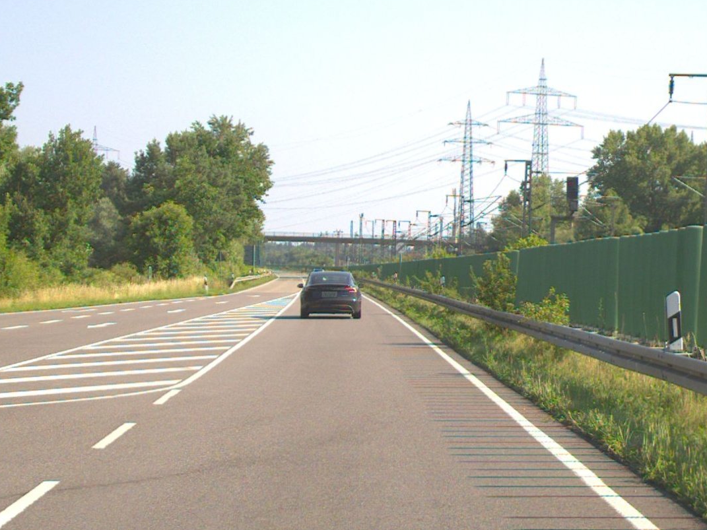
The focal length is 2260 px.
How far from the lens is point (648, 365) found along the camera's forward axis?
80.6 feet

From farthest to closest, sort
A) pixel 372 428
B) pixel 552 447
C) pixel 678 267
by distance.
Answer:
pixel 678 267 > pixel 372 428 > pixel 552 447

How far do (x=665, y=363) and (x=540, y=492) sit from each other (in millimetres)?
8177

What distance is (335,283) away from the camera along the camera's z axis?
220 ft

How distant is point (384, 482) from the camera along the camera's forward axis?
52.6 feet

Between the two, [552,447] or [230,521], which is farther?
[552,447]

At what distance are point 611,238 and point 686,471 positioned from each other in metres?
15.3

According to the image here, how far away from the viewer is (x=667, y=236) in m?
25.6

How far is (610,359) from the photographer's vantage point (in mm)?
30687

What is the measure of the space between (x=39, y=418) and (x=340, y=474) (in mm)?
6278

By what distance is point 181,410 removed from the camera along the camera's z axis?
23.6 metres

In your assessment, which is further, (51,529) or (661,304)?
(661,304)

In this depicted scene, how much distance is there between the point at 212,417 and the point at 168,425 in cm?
109

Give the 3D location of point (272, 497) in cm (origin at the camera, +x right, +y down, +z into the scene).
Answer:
(-54, 153, 1496)

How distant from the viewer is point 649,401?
22791mm

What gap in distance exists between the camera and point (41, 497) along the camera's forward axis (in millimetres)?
14856

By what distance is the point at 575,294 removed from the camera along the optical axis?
36007mm

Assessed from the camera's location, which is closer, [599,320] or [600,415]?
[600,415]

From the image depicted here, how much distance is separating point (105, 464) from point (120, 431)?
10.1ft

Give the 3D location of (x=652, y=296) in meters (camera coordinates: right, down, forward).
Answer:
(3.55, 0.37, 26.84)

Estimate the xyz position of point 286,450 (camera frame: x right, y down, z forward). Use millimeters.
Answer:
(-551, 1533, 18773)

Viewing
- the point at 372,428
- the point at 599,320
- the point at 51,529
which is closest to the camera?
the point at 51,529

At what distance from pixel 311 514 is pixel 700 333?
8.04 m
